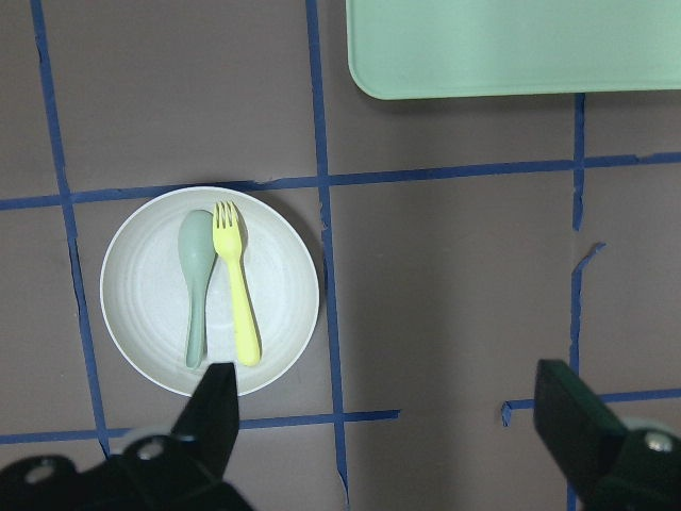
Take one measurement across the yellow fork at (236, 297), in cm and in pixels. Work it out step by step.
True span ≈ 15.5 cm
Edges: (221, 201), (248, 365)
Apparent span = √((248 - 221)² + (365 - 201)²) = 166 px
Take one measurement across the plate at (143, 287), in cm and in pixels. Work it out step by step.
True span ≈ 19.6 cm
Edges: (100, 291), (318, 291)
Apparent span = 318 - 100 = 218 px
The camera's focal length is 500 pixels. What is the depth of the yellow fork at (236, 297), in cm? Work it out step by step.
Distance from the camera = focal length · true span / apparent span = 500 · 15.5 / 166 = 46.7 cm
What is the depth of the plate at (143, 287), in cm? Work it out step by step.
Distance from the camera = focal length · true span / apparent span = 500 · 19.6 / 218 = 45.0 cm
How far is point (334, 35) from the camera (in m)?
0.435
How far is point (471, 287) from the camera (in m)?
0.477
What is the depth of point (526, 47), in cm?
43.7
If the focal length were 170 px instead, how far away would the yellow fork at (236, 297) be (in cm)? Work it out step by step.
Distance from the camera = focal length · true span / apparent span = 170 · 15.5 / 166 = 15.9 cm
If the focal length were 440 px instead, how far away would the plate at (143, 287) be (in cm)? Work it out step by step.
Distance from the camera = focal length · true span / apparent span = 440 · 19.6 / 218 = 39.6 cm
